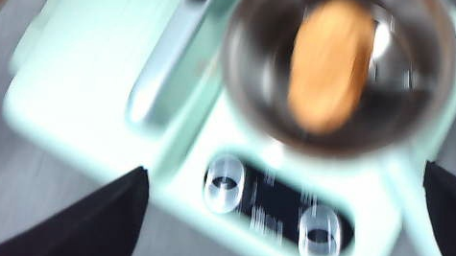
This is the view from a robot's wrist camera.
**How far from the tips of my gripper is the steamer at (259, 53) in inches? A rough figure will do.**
7 inches

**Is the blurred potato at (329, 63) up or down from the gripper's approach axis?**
down

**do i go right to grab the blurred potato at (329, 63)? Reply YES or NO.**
YES

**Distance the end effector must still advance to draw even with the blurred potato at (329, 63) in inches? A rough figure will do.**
6 inches

